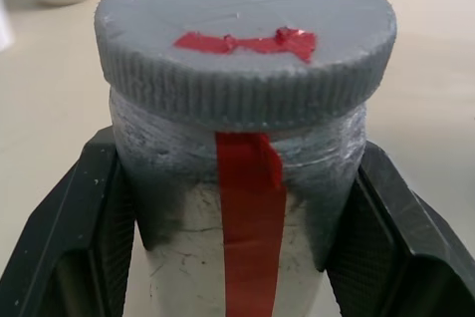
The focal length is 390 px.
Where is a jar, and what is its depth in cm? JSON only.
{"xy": [182, 101], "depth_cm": 5.4}
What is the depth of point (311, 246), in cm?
6.9
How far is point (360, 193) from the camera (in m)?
0.07
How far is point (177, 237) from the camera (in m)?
0.07
